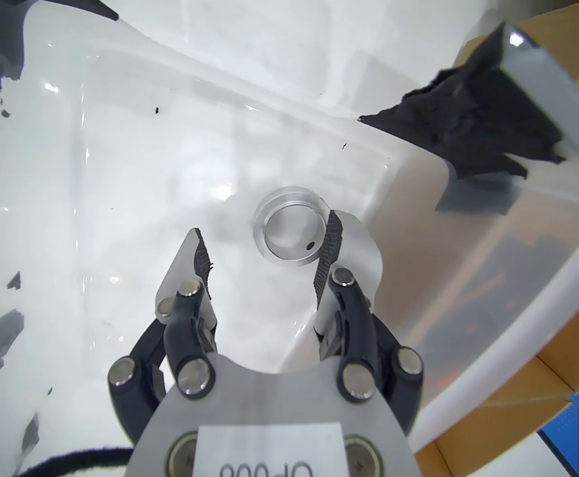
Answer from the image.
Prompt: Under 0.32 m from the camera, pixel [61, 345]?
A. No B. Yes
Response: B

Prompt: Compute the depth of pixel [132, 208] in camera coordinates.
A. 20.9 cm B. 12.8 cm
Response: B

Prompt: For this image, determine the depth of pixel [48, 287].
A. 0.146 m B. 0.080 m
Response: A

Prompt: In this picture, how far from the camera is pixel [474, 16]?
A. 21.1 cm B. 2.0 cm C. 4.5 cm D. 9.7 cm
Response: D

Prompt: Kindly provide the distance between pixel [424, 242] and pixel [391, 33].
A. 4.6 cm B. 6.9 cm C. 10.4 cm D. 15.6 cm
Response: C

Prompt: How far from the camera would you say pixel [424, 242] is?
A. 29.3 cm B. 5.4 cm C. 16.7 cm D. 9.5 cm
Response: D

